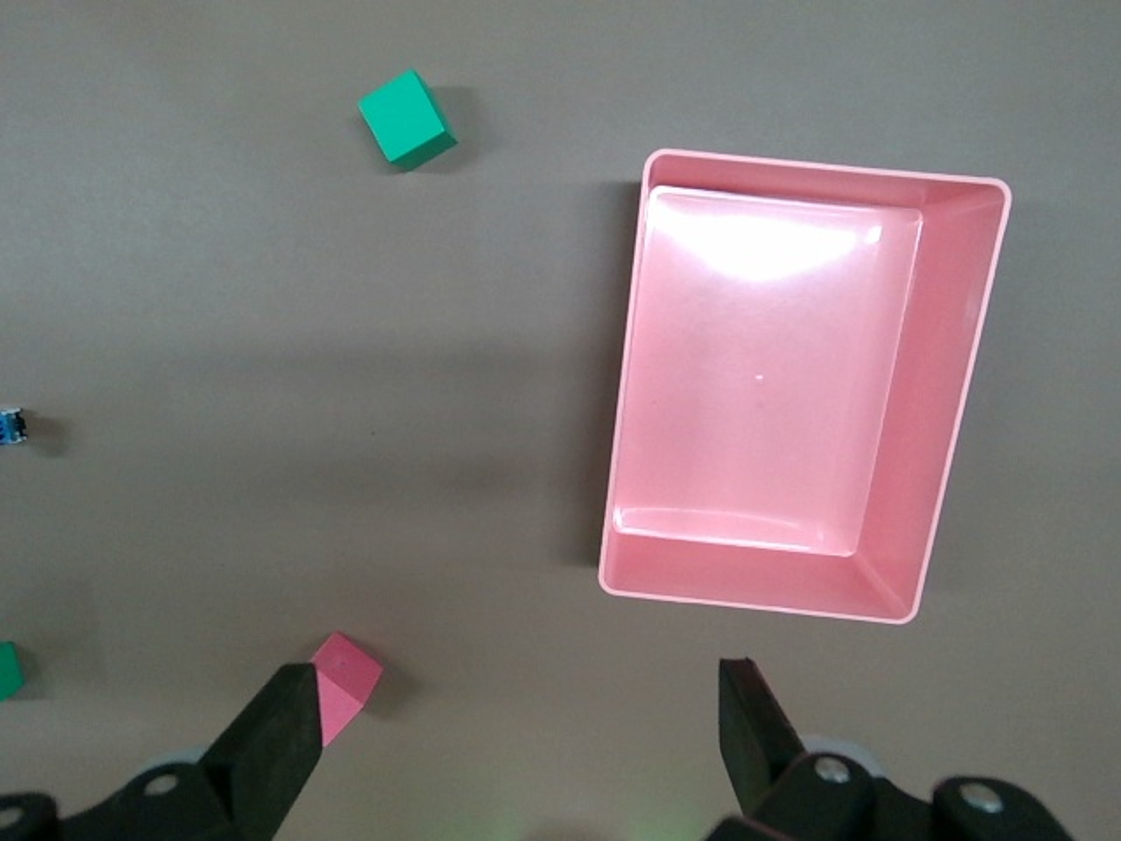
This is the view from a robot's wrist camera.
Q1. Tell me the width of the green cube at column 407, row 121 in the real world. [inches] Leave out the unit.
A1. 2.0

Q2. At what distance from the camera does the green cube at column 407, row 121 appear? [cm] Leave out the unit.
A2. 49.6

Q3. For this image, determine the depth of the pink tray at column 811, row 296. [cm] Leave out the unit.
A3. 55.5

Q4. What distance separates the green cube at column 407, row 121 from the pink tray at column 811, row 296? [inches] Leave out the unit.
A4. 13.6

